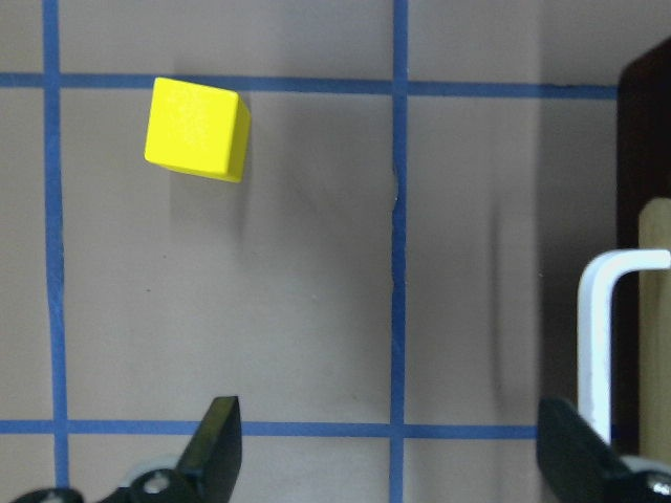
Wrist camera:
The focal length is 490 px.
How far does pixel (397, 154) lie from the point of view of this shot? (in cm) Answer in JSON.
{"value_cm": 34}
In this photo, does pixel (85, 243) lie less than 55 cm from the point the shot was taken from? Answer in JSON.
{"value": true}
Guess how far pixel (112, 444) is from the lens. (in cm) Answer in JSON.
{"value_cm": 34}
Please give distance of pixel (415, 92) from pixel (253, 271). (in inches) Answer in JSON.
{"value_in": 7}
